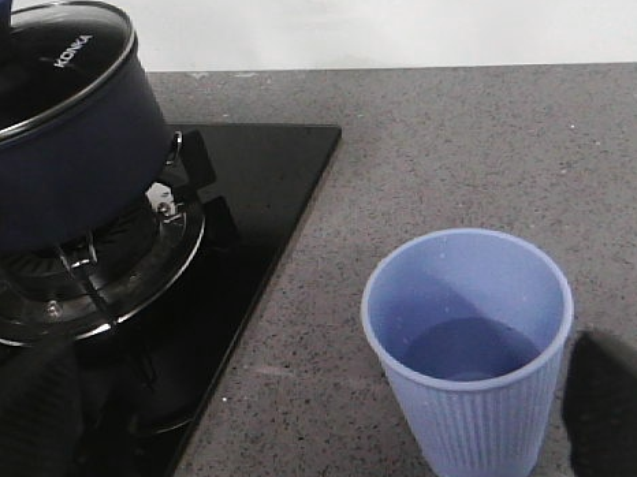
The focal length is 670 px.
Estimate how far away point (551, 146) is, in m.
0.50
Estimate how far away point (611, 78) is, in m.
0.55
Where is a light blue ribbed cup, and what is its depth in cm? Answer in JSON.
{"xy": [477, 427], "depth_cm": 26.1}
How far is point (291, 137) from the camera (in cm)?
57.0
